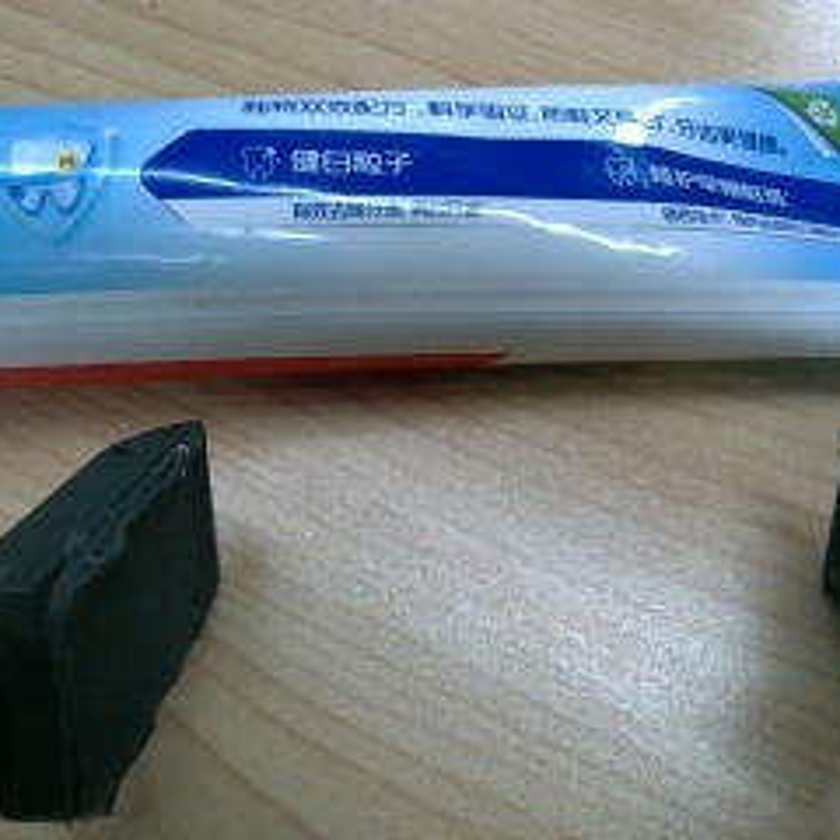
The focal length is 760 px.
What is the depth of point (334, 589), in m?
0.103
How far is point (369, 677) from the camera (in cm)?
9.8
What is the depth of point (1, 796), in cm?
6.1
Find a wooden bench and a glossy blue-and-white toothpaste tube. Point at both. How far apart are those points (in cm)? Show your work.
Wooden bench: pixel (502, 579), depth ≈ 10.4 cm
Glossy blue-and-white toothpaste tube: pixel (344, 225), depth ≈ 9.8 cm
Offset in the image plane ≈ 5.1 cm
Depth offset = 10.4 - 9.8 = 0.6 cm
Total distance = √(offset in the image plane² + depth offset²) = √(5.1² + 0.6²) = 5.1 cm
